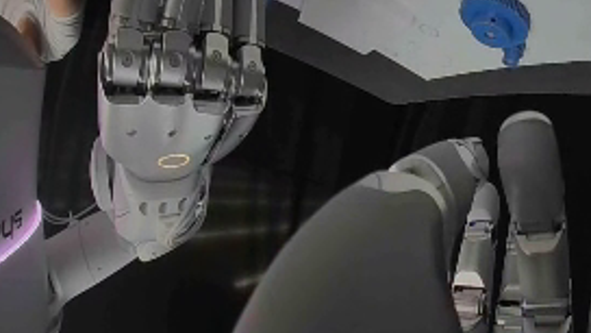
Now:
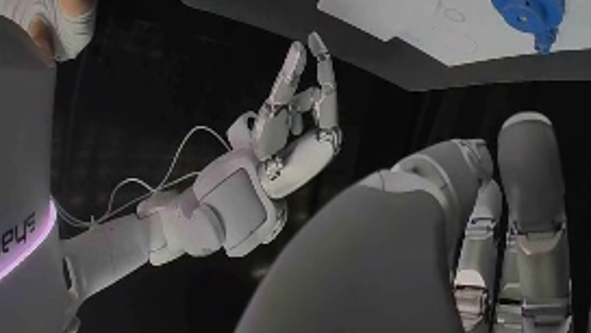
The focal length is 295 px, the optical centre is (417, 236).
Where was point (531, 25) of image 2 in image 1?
[498, 40]
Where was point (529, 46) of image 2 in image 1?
[497, 61]
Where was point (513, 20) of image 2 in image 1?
[481, 36]
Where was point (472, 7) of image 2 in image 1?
[444, 23]
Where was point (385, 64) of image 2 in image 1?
[366, 76]
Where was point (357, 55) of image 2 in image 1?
[338, 67]
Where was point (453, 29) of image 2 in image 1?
[427, 44]
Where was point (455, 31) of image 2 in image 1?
[429, 46]
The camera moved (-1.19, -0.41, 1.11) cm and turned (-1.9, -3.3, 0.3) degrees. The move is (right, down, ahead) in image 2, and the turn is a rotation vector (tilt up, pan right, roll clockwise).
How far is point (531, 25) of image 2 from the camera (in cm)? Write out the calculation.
Match in image 1: (498, 40)
Lens distortion: too large to triangulate
Estimated depth ≈ 20.1 cm
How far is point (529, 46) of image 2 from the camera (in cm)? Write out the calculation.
Match in image 1: (497, 61)
Lens distortion: too large to triangulate
Estimated depth ≈ 28.1 cm
